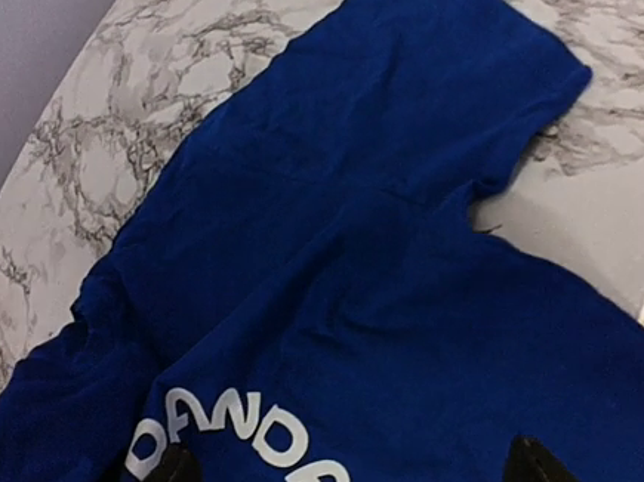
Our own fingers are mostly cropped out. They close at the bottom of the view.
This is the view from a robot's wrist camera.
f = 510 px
Query: Check: the garment at <299, 314> lies to the left of the end effector? (Y/N)
Result: Y
Query: The garment at <299, 314>: how far in front of the fingers, along the direction the hand points (centimeters)? Number only.
Result: 13.2
